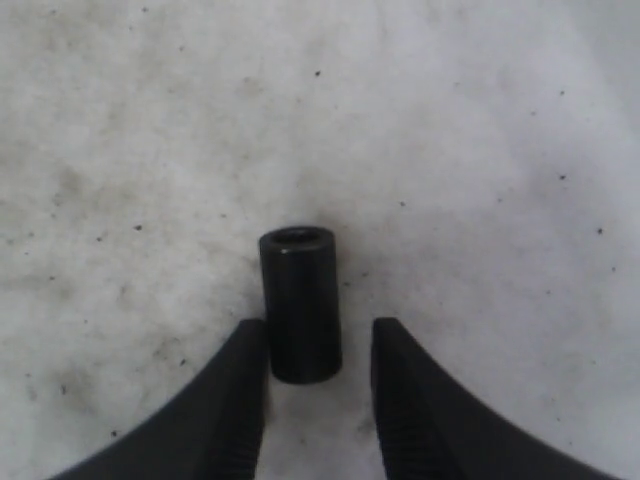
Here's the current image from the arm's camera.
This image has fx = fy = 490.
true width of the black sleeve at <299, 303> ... 0.017 m.
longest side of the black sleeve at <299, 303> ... 0.037 m.
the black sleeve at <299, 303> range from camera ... 0.110 m.
